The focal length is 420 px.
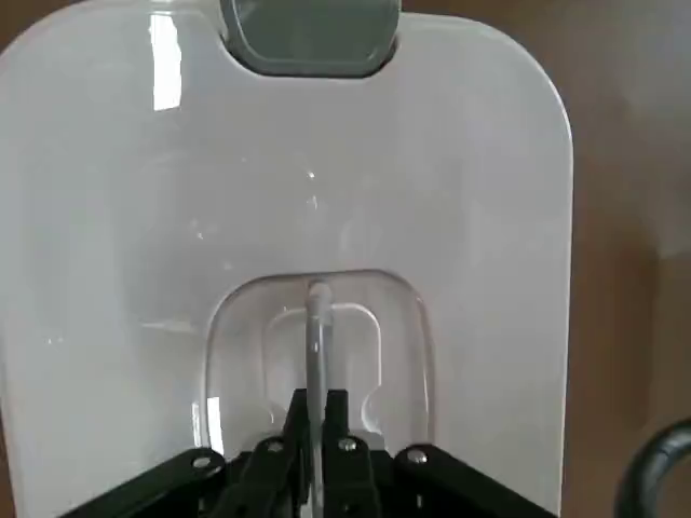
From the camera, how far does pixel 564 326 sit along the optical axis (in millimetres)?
191

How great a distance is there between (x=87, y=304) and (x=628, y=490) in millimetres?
277

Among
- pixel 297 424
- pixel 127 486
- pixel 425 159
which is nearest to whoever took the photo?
pixel 127 486

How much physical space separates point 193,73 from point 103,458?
146mm

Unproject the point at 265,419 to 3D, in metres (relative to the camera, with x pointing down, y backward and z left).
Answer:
(0.064, -0.168, 0.033)

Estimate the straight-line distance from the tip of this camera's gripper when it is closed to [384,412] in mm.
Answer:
36

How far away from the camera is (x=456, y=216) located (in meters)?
0.172

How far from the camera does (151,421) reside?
0.159 metres

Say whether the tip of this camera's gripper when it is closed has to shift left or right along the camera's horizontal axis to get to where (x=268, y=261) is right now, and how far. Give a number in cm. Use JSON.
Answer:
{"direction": "left", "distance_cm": 2.1}

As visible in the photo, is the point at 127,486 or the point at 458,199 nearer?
the point at 127,486

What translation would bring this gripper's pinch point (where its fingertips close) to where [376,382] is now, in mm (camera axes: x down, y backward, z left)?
(-3, -20, -21)

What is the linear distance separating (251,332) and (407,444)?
0.086m

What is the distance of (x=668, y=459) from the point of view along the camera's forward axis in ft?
0.735

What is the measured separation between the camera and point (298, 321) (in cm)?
16.6

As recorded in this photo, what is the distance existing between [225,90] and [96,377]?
115 mm

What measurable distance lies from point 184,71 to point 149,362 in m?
0.106

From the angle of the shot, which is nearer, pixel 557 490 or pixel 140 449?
pixel 140 449

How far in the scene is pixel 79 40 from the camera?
0.137 metres

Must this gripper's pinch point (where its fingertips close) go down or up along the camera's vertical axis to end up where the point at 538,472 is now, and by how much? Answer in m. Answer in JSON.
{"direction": "down", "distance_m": 0.048}

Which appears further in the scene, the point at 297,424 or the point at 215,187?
the point at 215,187

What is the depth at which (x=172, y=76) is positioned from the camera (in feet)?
0.475

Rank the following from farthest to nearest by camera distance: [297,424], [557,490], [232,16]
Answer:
[557,490] > [232,16] > [297,424]

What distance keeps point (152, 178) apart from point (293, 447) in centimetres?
10.3

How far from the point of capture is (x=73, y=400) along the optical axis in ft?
0.498

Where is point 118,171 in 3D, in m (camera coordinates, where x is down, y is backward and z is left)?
(-0.031, -0.145, 0.080)

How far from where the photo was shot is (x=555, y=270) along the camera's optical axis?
0.611ft

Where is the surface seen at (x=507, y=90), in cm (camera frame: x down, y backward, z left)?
(-7.0, -17.0, -6.6)
